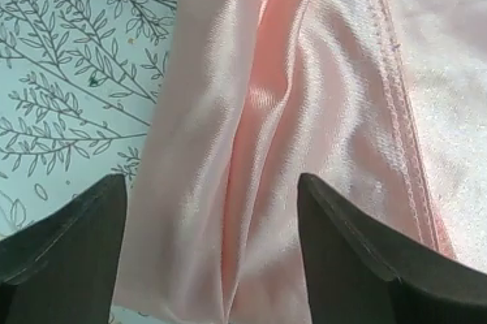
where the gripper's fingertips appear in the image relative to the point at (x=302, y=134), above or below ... below
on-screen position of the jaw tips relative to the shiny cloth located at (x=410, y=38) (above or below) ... below
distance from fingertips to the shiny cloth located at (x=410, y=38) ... 0.097 meters
